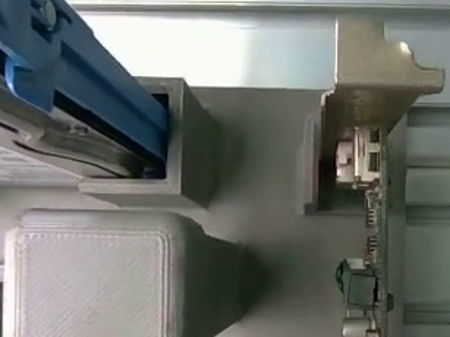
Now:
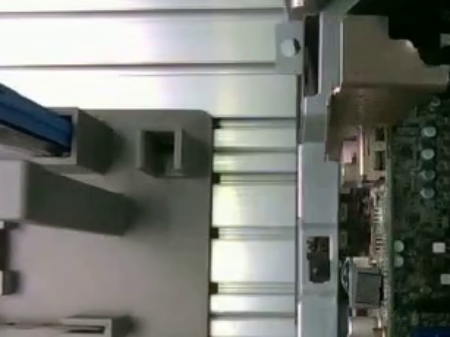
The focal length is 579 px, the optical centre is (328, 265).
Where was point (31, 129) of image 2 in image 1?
[111, 122]
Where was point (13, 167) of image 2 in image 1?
[141, 237]
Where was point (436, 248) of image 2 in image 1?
out of view
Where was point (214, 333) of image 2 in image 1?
out of view
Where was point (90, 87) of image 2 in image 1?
[174, 48]
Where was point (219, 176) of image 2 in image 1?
[415, 212]
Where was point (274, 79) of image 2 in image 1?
out of view
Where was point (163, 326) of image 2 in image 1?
out of view
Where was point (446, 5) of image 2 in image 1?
out of view
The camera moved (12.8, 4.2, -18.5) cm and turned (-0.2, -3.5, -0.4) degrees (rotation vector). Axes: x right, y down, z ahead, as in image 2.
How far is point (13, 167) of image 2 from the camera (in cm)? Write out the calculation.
Same point in image 1: (141, 237)
Lens distortion: small
With the camera's turn undone = (141, 237) rotated by (0.2, 3.5, 0.4) degrees = (180, 234)
Shift in x = 180 - 13 = 167 px
Pixels from centre = 180 - 328 = -148 px
Depth = (focal length * move right - pixels from centre * move ahead) / shift = (579 * 12.8 - (-148) * (-18.5)) / 167 = (7411.2 - 2738) / 167 = 4673.2 / 167 = 28.0 cm
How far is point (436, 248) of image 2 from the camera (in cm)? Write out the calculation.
Same point in image 1: out of view, so can't triangulate
Depth by eye: about 37.1 cm
